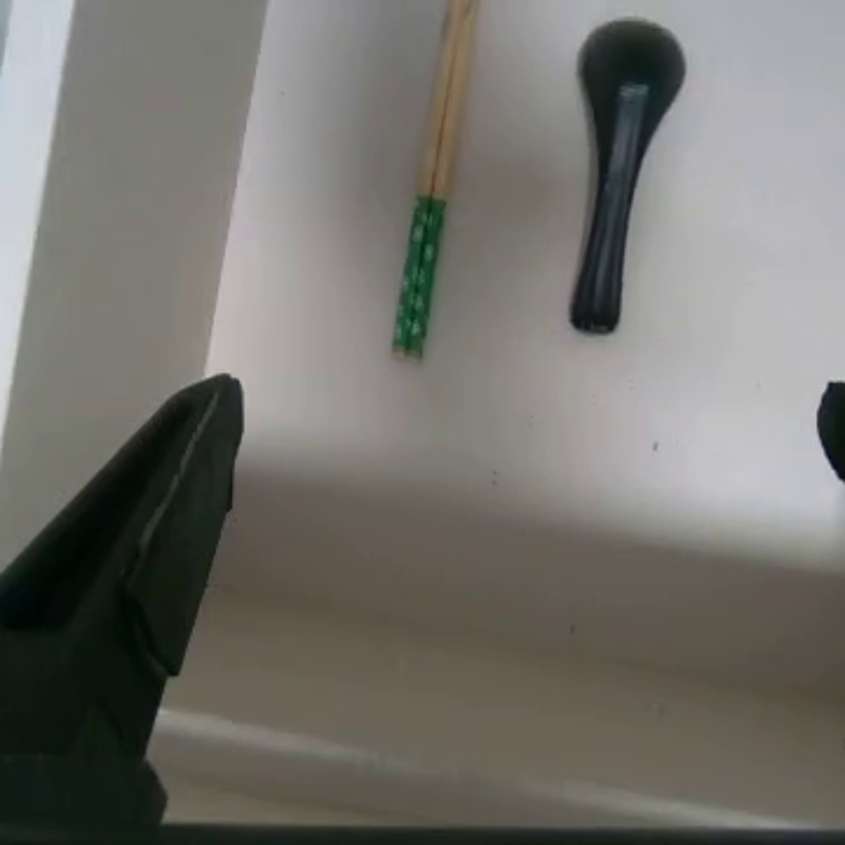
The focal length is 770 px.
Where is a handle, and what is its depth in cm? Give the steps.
Location: (602, 280)
Endpoints: (592, 333), (627, 86)
Span in the image = √((627 − 592)² + (333 − 86)²) = 249 px
Actual span ≈ 11.0 cm
Distance from the camera = focal length × actual span / span in the image = 770 × 11.0 / 249 = 34.0 cm
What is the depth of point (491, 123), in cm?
36.0
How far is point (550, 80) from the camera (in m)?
0.358
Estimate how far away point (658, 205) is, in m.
0.357
